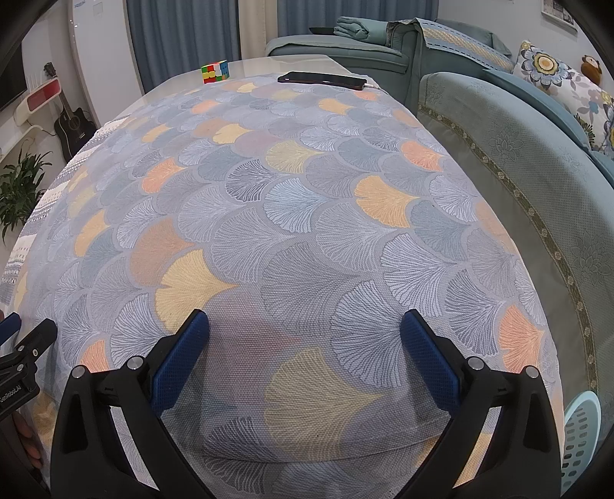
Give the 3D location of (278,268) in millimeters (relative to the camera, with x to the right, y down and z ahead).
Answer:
(-15, 11, 129)

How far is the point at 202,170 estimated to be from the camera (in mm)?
191

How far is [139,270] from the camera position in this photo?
0.128 metres

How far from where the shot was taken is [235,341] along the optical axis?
104 mm

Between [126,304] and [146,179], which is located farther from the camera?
[146,179]

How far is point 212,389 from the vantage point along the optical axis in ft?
0.292

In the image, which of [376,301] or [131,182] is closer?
[376,301]

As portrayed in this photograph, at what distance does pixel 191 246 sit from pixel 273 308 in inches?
2.76

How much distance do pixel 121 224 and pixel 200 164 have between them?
0.304ft

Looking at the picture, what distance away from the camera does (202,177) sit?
18.5 centimetres

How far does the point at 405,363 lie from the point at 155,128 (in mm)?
411

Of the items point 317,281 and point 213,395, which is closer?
point 213,395

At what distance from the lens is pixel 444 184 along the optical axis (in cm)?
17.4

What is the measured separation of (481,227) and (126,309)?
25.6 centimetres

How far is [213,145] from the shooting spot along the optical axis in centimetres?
21.9

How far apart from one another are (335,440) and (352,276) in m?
0.084

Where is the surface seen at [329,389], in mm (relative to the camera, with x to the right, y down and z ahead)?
(10, 62, 91)

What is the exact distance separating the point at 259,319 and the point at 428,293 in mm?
91

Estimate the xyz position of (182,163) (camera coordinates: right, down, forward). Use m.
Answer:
(-0.125, -0.087, 0.203)

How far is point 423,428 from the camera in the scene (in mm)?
75

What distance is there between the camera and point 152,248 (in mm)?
139

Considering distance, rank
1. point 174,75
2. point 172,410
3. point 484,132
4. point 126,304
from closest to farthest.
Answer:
point 172,410
point 126,304
point 484,132
point 174,75

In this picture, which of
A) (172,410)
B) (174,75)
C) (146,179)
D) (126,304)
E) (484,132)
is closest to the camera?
(172,410)
